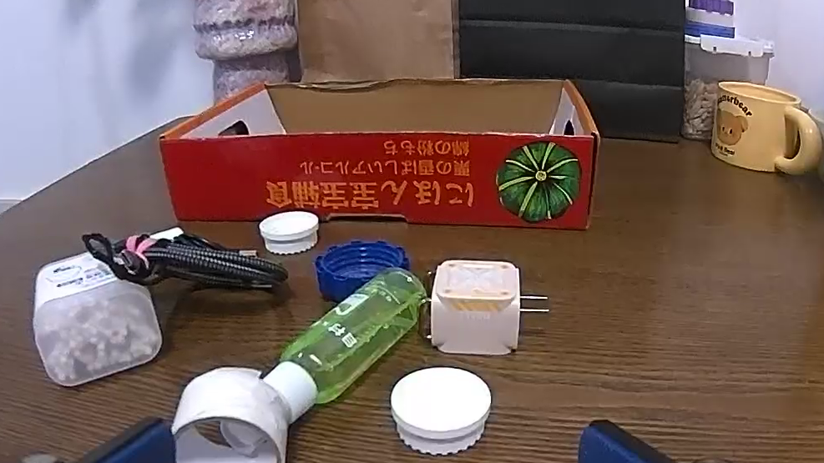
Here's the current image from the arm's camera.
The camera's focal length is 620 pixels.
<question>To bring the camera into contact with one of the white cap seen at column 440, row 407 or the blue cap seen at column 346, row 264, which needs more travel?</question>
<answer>The blue cap.</answer>
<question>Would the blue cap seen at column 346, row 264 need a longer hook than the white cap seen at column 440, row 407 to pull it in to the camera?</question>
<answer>Yes.</answer>
